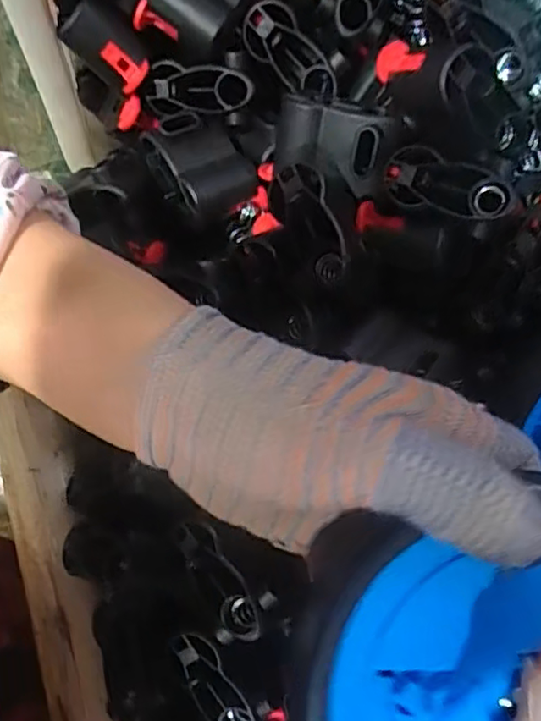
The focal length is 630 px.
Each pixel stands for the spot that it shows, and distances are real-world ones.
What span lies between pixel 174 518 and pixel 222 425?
14.6 centimetres

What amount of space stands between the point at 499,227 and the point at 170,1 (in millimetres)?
212

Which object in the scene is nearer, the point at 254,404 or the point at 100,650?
the point at 254,404

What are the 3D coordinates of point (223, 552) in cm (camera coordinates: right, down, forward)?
(-2.2, 9.1, 29.4)

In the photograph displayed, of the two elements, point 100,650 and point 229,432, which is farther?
point 100,650

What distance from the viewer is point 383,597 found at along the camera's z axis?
0.18m

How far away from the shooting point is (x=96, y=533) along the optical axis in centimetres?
31.3

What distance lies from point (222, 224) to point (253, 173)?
3.5cm

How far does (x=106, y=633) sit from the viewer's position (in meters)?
0.30

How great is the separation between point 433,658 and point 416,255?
0.20 meters

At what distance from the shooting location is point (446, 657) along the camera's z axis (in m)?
0.18

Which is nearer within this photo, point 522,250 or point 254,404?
point 254,404

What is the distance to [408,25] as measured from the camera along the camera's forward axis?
1.265ft

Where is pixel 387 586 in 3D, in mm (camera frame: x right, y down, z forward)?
(33, 65, 178)

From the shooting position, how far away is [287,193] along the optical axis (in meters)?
0.31

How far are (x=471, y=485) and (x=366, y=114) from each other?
229mm

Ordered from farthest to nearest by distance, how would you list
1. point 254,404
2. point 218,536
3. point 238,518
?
1. point 218,536
2. point 238,518
3. point 254,404

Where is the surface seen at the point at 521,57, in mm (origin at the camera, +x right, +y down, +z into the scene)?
(122, -147, 327)

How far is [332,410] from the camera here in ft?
0.56

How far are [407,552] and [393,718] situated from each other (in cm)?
4.7

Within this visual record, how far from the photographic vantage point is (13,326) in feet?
0.73

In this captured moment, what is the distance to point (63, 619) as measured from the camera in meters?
0.32

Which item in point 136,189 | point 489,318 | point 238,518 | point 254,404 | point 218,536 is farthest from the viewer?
point 136,189
